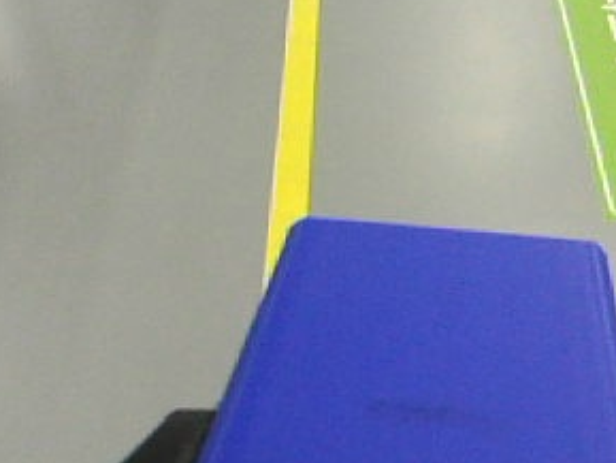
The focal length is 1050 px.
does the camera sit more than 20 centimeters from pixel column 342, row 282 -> no
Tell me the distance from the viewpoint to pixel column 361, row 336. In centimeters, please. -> Estimated at 13.0 centimeters.
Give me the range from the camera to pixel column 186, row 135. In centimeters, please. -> 174.8 centimeters.
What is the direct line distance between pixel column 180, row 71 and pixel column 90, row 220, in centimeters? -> Best guess: 38.9 centimeters.
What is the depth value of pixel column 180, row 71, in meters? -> It's 1.873 meters away.
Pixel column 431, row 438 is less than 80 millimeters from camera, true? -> no
